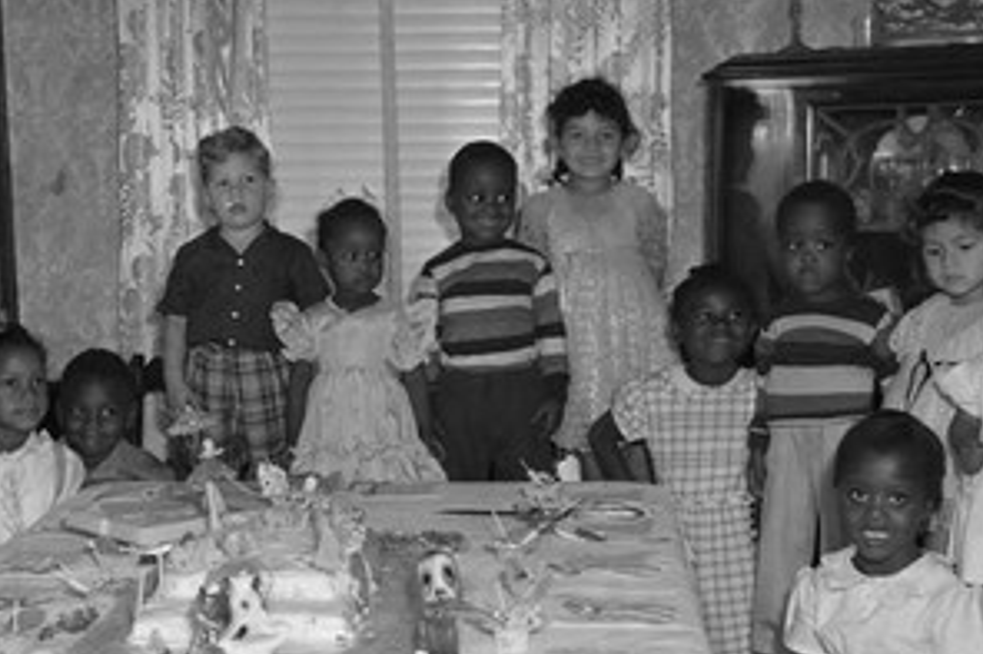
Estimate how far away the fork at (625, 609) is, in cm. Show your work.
Edge pixels: (559, 608), (676, 614)
True size: about 18.1 cm
Size in pixels = sqrt((676 - 559)^2 + (614 - 608)^2) = 117 px
Focal length: about 1880 px
Distance = focal length * true size / size in pixels = 1880 * 18.1 / 117 = 290.8 cm
